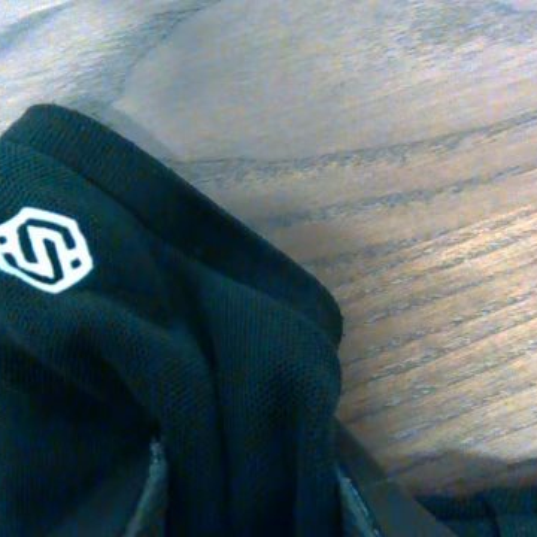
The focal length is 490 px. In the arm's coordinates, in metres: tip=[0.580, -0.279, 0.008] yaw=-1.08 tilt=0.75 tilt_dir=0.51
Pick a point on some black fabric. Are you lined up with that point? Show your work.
Black fabric: at (176, 352)
Going straight down, the gripper lands at: (243, 440)
Offset right in the image ~ -0.013 m
Offset up in the image ~ 0.016 m
Image right, in the arm's axes = (cos(yaw), sin(yaw)) = (cos(-1.08), sin(-1.08)) = (0.471, -0.882)
Image up, in the arm's axes = (-sin(yaw), cos(yaw)) = (0.882, 0.471)
Move = offset right * image right + offset up * image up = -0.013 * (0.471, -0.882) + 0.016 * (0.882, 0.471) = (0.008, 0.019) m
Target = tip + move = (0.580, -0.279) + (0.008, 0.019) = (0.588, -0.260) m
Distance to move = sqrt(0.008**2 + 0.019**2) = 0.021 m
Lined up (within 0.02 m)? 0.021 >= 0.02, so no
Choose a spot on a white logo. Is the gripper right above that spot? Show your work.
White logo: at (38, 246)
Going straight down, the gripper lands at: (243, 440)
Offset right in the image ~ -0.042 m
Offset up in the image ~ 0.036 m
Image right, in the arm's axes = (cos(yaw), sin(yaw)) = (cos(-1.08), sin(-1.08)) = (0.471, -0.882)
Image up, in the arm's axes = (-sin(yaw), cos(yaw)) = (0.882, 0.471)
Move = offset right * image right + offset up * image up = -0.042 * (0.471, -0.882) + 0.036 * (0.882, 0.471) = (0.012, 0.054) m
Target = tip + move = (0.580, -0.279) + (0.012, 0.054) = (0.592, -0.225) m
Distance to move = sqrt(0.012**2 + 0.054**2) = 0.055 m
Lined up (within 0.02 m)? 0.055 >= 0.02, so no
